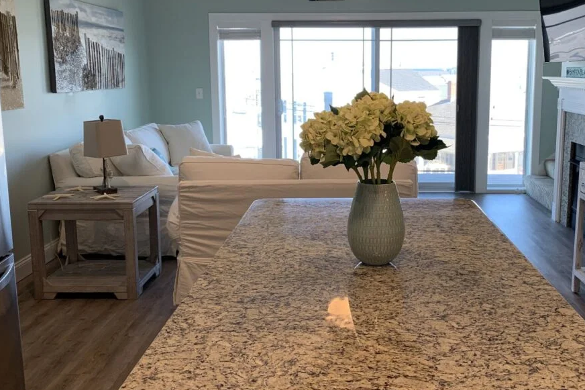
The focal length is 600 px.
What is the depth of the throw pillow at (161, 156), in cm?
570.7
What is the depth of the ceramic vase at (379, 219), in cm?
155.5
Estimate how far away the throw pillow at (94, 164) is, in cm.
446.9
